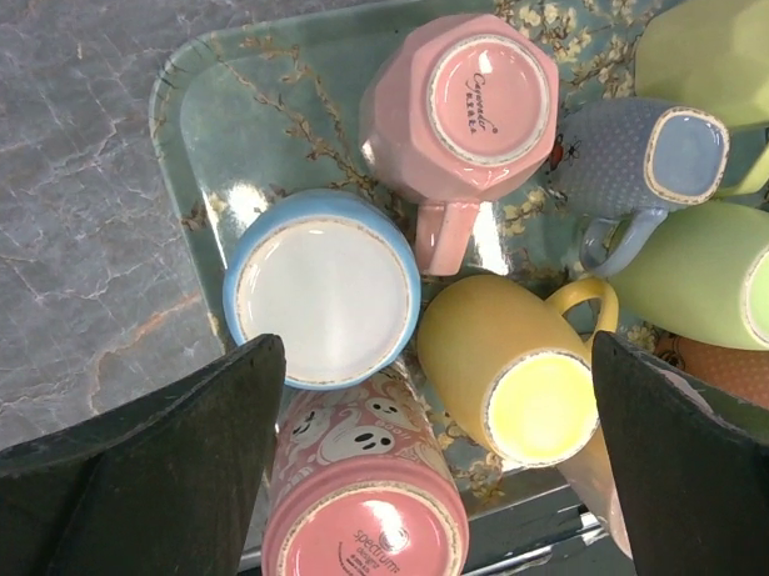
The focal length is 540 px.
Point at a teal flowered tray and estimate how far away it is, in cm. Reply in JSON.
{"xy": [259, 88], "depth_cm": 28.2}
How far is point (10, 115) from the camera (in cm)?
26.3
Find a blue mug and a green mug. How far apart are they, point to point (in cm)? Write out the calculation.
Blue mug: pixel (321, 281), depth ≈ 21.8 cm
Green mug: pixel (730, 279), depth ≈ 25.3 cm
Gap in the image plane ≈ 18.4 cm
Depth gap = 25.3 − 21.8 = 3.5 cm
Straight-line distance = √(gap in the image plane² + depth gap²) = √(18.4² + 3.5²) = 18.7 cm
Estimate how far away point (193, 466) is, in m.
0.09
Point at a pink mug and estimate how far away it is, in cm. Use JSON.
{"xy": [462, 95], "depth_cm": 19.7}
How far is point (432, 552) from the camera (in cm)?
22.2
